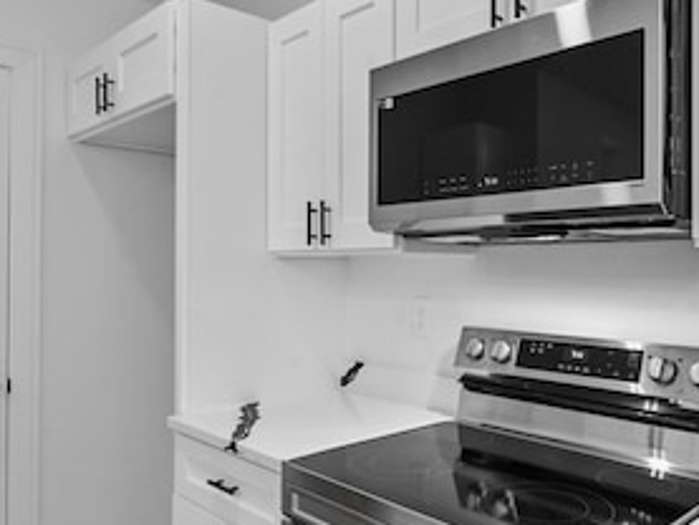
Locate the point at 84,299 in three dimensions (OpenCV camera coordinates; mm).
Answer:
(-1027, 147, 2912)

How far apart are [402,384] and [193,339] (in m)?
0.66

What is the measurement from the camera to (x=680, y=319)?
58.4 inches

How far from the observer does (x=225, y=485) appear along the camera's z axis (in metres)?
1.81

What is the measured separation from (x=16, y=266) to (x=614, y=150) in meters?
2.33

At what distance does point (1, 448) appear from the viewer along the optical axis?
2.75m

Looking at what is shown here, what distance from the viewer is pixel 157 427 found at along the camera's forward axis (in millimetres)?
3101

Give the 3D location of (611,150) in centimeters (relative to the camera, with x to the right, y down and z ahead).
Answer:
(47, -20, 116)

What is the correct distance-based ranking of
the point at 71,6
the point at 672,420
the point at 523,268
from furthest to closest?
the point at 71,6
the point at 523,268
the point at 672,420

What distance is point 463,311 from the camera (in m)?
2.02

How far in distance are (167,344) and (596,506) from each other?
2.29 meters

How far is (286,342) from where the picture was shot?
2310 millimetres

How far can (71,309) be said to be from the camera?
2.88 metres

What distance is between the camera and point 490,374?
70.3 inches

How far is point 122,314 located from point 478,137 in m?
2.05

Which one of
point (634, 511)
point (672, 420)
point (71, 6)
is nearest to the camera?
point (634, 511)

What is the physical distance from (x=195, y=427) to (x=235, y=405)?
0.84 ft

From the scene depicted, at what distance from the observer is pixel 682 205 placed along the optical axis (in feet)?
3.75

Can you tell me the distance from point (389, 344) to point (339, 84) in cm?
85

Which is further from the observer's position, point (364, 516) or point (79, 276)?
point (79, 276)

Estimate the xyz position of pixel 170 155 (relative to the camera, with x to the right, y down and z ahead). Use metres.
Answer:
(-0.75, -0.47, 3.14)

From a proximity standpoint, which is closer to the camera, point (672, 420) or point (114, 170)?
point (672, 420)

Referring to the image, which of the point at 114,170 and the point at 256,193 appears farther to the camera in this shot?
the point at 114,170
